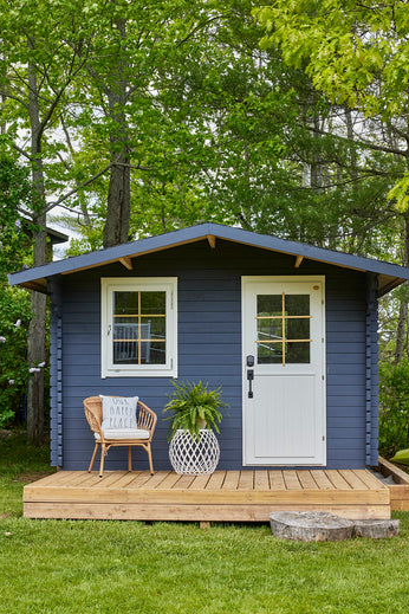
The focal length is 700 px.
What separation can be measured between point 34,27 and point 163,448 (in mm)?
5766

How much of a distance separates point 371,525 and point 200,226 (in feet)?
9.35

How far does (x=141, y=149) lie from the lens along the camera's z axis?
1099cm

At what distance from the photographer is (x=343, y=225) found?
30.7 feet

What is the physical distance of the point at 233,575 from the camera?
169 inches

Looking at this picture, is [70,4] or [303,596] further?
[70,4]

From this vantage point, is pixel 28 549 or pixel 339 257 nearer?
pixel 28 549

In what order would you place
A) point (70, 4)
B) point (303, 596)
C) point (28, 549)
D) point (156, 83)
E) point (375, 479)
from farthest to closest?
point (156, 83) > point (70, 4) > point (375, 479) > point (28, 549) > point (303, 596)

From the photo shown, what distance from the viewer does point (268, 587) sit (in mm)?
4041

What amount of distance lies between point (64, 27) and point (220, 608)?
7928 mm

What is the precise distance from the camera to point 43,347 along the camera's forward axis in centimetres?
986

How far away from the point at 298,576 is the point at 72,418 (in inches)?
129

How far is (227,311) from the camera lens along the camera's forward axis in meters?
6.85

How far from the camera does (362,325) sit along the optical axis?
22.1 feet

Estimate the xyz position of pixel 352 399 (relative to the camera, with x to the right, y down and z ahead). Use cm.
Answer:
(142, 88, 670)

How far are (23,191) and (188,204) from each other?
500 cm

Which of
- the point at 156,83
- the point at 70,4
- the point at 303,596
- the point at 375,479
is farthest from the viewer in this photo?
the point at 156,83

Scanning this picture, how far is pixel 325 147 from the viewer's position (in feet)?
29.8

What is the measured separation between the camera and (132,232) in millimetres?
16103

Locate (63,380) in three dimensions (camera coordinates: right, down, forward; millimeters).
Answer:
(-1385, 718, 6909)

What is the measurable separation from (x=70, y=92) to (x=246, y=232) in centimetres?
679

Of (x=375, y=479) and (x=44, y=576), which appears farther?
(x=375, y=479)

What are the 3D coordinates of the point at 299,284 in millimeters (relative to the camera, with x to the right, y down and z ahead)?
(921, -217, 6789)
